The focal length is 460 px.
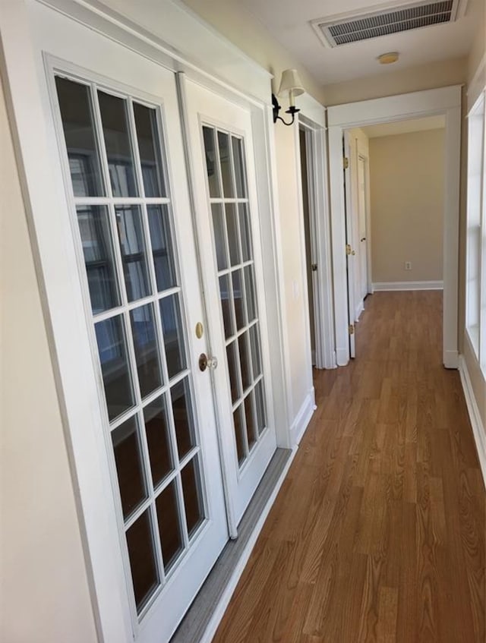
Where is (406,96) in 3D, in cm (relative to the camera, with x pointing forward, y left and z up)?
(374, -132, 182)

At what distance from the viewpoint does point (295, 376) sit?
10.1ft

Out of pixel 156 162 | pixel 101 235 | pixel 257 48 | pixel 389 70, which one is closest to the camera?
pixel 101 235

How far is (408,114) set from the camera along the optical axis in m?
3.78

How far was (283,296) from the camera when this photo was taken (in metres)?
2.79

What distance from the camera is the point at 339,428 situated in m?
3.21

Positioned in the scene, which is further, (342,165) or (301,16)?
(342,165)

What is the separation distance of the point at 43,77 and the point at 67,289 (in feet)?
1.70

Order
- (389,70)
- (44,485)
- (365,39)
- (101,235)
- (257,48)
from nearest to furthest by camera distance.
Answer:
(44,485)
(101,235)
(257,48)
(365,39)
(389,70)

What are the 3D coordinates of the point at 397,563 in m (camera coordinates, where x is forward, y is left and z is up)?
(1.96, -0.65, -1.03)

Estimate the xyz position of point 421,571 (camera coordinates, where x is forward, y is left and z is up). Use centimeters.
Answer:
(191, -74, -103)

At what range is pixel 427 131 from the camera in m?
6.95

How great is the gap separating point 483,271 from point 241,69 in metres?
1.84

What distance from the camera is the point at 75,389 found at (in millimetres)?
1134

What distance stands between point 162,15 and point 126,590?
179 centimetres

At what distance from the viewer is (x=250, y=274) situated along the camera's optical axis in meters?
2.50

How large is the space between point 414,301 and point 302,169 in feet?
11.4

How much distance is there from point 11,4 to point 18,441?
3.00 feet

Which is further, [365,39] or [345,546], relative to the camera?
[365,39]

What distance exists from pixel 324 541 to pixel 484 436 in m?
1.14

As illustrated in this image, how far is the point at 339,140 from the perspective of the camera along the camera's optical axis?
398 cm

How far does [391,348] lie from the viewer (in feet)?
15.6

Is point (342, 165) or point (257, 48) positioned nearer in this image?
point (257, 48)
